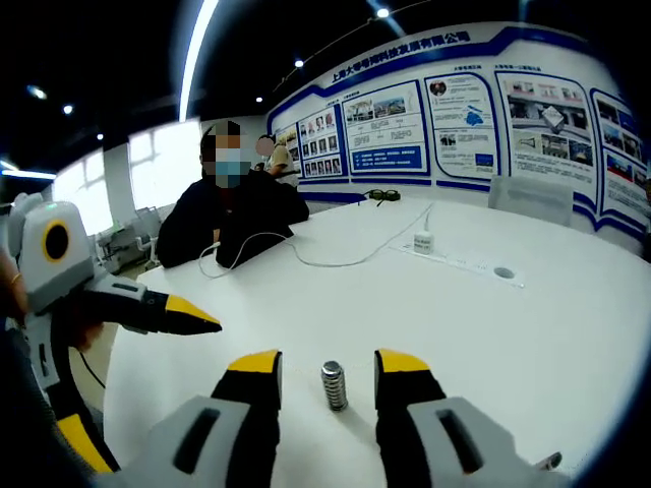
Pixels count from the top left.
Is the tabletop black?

No, the tabletop is white.

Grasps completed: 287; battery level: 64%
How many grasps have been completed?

287 grasps

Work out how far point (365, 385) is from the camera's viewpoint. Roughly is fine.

Around 16 centimetres.

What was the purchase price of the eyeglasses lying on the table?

The price of the eyeglasses cannot be determined from the photo.

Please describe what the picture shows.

The picture shows a wide-angle view of a white table with a small ridged metallic object between two yellow-tipped gripper fingers, a masked person seated in dark clothing, and a wall of blue-and-white display panels in the background.

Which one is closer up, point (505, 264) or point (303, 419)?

Pretty sure it's point (303, 419).

